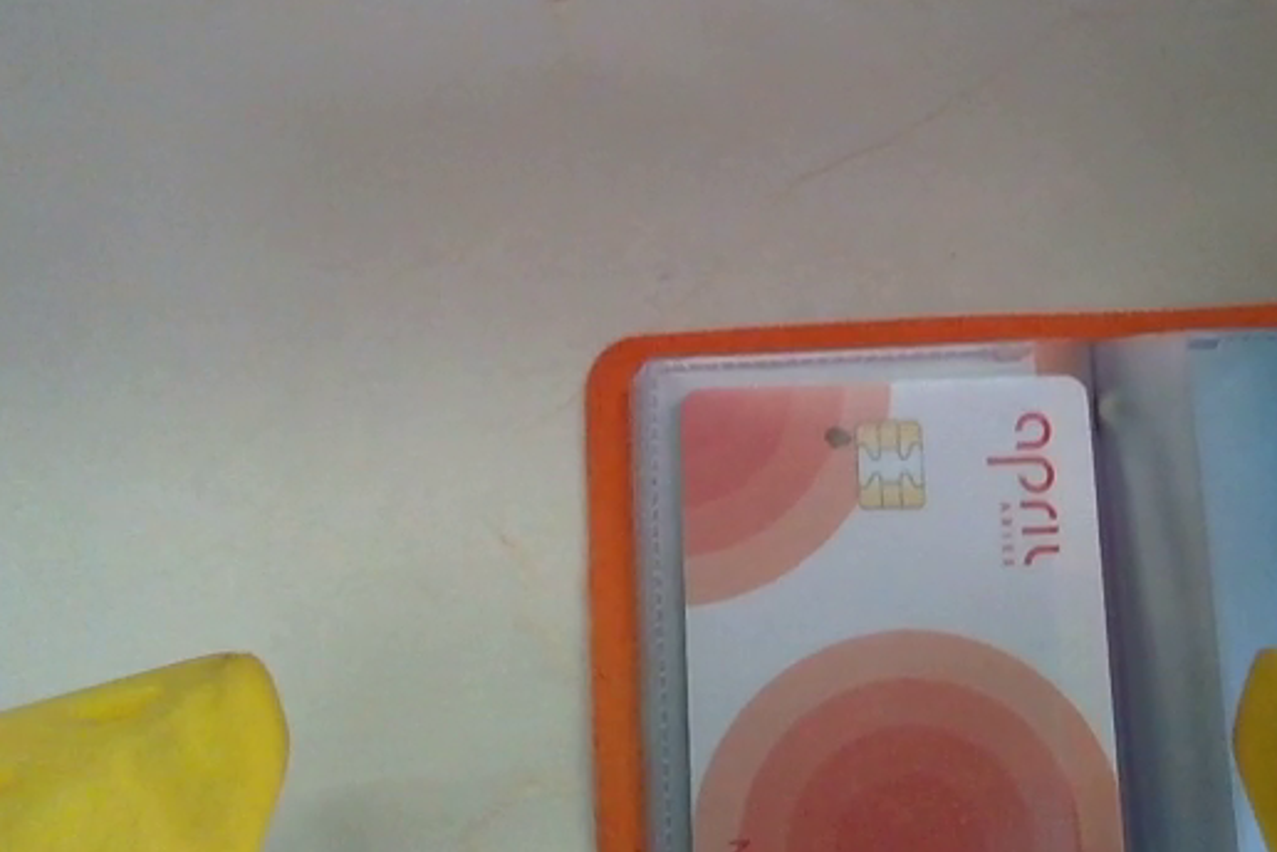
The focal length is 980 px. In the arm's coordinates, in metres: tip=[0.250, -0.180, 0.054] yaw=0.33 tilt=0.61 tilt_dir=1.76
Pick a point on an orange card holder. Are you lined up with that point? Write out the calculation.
Orange card holder: at (612, 615)
Going straight down, the gripper lands at: (729, 646)
Offset right in the picture ≈ -0.016 m
Offset up in the picture ≈ 0.003 m
Picture right, in the arm's axes = (cos(yaw), sin(yaw)) = (cos(0.33), sin(0.33)) = (0.946, 0.324)
Picture up, in the arm's axes = (-sin(yaw), cos(yaw)) = (-0.324, 0.946)
Move = offset right × picture right + offset up × picture up = -0.016 × (0.946, 0.324) + 0.003 × (-0.324, 0.946) = (-0.016, -0.002) m
Goal = tip + move = (0.250, -0.180) + (-0.016, -0.002) = (0.234, -0.182) m
Length of the move = √((-0.016)² + (-0.002)²) = 0.016 m
Lined up (within 0.02 m)? 0.016 < 0.02, so yes
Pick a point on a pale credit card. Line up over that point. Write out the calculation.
Pale credit card: at (902, 689)
Going straight down, the gripper lands at: (729, 646)
Offset right in the picture ≈ 0.022 m
Offset up in the picture ≈ -0.007 m
Picture right, in the arm's axes = (cos(yaw), sin(yaw)) = (cos(0.33), sin(0.33)) = (0.946, 0.324)
Picture up, in the arm's axes = (-sin(yaw), cos(yaw)) = (-0.324, 0.946)
Move = offset right × picture right + offset up × picture up = 0.022 × (0.946, 0.324) + (-0.007) × (-0.324, 0.946) = (0.023, 0.001) m
Goal = tip + move = (0.250, -0.180) + (0.023, 0.001) = (0.273, -0.179) m
Length of the move = √(0.023² + 0.001²) = 0.023 m
Lined up before moving (within 0.02 m)? 0.023 ≥ 0.02, so no
